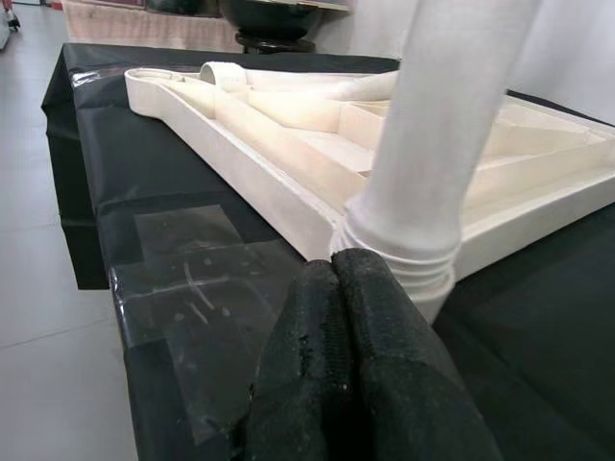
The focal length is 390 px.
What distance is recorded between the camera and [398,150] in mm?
130

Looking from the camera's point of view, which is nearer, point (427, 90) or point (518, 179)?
point (427, 90)

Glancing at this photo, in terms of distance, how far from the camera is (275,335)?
6.8 cm

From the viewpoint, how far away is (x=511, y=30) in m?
0.110

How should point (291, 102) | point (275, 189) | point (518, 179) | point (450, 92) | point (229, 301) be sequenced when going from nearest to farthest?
point (450, 92)
point (229, 301)
point (275, 189)
point (518, 179)
point (291, 102)

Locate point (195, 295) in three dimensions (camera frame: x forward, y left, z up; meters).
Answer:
(0.177, 0.053, -0.031)

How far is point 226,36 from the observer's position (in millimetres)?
1164

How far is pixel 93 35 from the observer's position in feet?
3.288

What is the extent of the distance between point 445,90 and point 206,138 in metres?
0.206

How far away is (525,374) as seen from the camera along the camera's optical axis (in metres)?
0.169

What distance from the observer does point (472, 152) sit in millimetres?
129

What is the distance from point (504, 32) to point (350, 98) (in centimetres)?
31.3

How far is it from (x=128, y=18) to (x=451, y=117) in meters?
1.183

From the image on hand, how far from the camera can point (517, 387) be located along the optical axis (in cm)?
16.3

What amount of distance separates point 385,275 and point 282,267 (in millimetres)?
127

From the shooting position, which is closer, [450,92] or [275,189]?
[450,92]

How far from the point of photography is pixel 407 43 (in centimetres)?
12.3

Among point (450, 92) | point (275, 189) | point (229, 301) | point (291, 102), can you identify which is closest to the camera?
point (450, 92)

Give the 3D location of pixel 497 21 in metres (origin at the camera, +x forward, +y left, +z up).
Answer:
(0.108, -0.052, 0.058)

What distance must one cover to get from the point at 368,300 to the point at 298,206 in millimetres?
139

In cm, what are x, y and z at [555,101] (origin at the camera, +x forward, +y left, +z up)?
(74.5, -47.1, 24.4)

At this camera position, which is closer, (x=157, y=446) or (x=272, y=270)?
(x=157, y=446)
